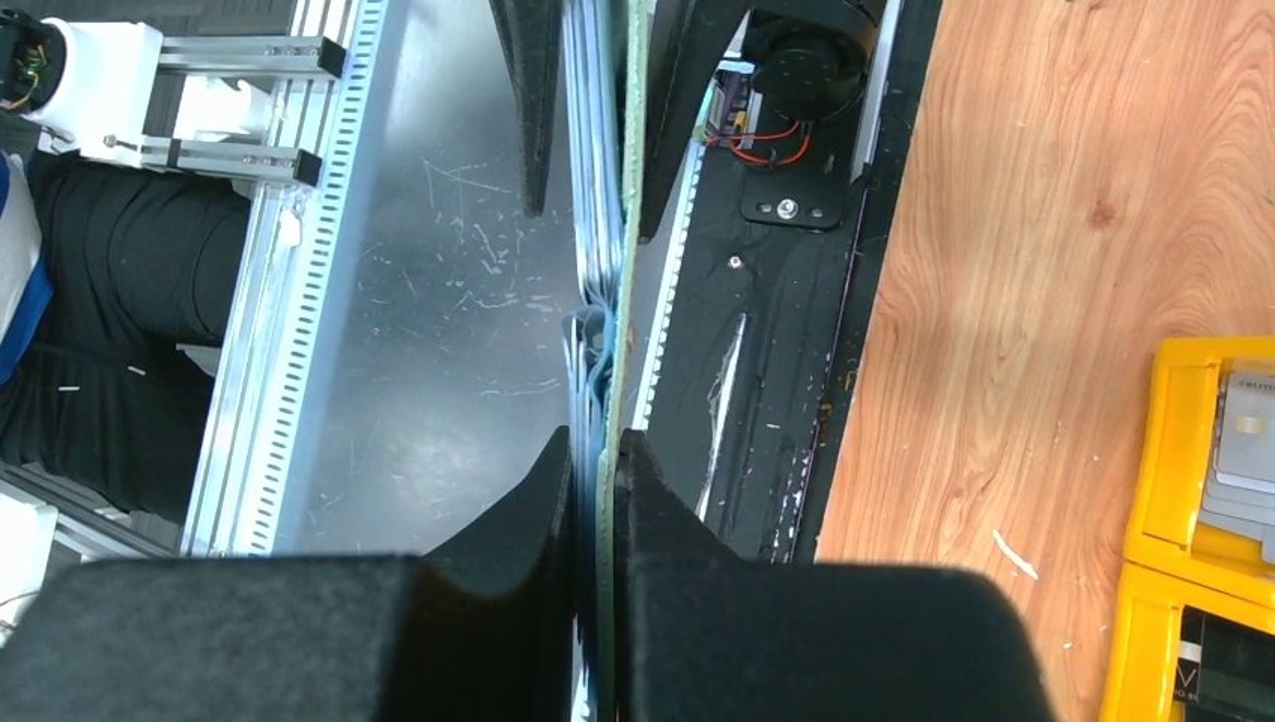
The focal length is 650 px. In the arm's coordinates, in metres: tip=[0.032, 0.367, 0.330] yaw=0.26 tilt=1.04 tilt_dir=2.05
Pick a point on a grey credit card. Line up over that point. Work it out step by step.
Grey credit card: pixel (1245, 439)
Going straight down, the gripper lands at: (783, 446)
Error right in the picture ≈ 0.240 m
Error up in the picture ≈ 0.003 m
Picture right, in the arm's axes = (cos(yaw), sin(yaw)) = (cos(0.26), sin(0.26)) = (0.966, 0.257)
Picture up, in the arm's axes = (-sin(yaw), cos(yaw)) = (-0.257, 0.966)
Move = error right · picture right + error up · picture up = 0.240 · (0.966, 0.257) + 0.003 · (-0.257, 0.966) = (0.231, 0.065) m
Target = tip + move = (0.032, 0.367) + (0.231, 0.065) = (0.263, 0.432) m
Distance to move = √(0.231² + 0.065²) = 0.240 m
Already lined up (within 0.02 m)? 0.240 ≥ 0.02, so no
